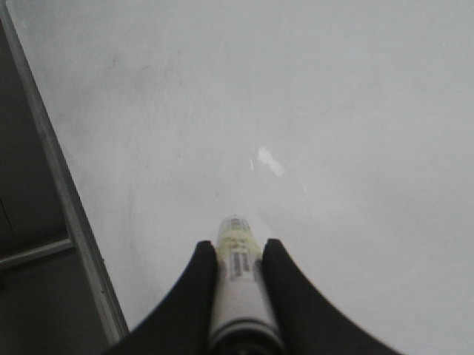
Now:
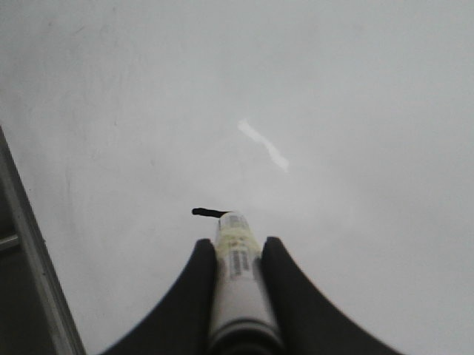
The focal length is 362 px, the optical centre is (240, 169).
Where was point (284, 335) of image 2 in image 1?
on the gripper
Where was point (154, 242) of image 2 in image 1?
hidden
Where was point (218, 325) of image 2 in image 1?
on the gripper
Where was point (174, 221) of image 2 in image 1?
hidden
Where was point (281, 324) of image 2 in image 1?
on the gripper
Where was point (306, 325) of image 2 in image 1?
on the gripper
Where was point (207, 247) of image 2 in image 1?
on the gripper
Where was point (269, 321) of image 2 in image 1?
on the gripper
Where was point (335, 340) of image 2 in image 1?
on the gripper
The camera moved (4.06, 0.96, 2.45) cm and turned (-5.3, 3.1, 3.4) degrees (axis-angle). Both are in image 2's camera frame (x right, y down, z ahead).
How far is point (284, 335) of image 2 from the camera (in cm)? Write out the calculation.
In image 1: it moves with the camera, so can't triangulate
Depth ≈ 6.8 cm
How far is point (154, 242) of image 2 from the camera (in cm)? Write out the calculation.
In image 1: hidden, so can't triangulate
Depth ≈ 23.5 cm
